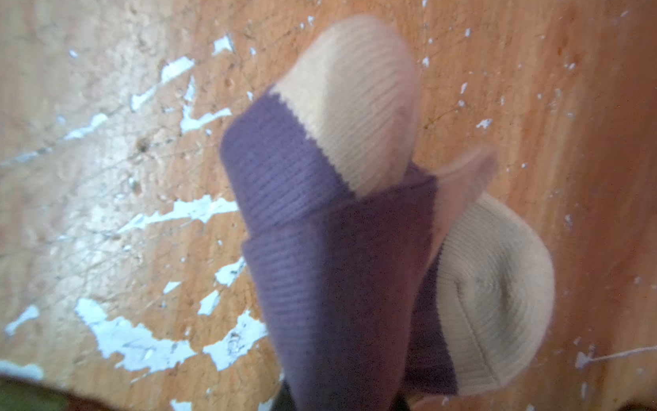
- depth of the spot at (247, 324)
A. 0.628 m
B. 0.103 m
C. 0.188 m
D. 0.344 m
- B
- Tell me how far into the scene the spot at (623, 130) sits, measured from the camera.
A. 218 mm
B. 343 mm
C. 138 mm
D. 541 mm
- C
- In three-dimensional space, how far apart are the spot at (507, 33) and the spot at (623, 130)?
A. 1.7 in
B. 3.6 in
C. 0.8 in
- B
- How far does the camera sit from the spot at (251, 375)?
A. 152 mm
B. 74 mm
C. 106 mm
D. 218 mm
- C
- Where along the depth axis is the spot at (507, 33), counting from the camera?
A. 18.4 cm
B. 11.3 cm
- B
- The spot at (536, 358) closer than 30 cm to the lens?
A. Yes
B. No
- A
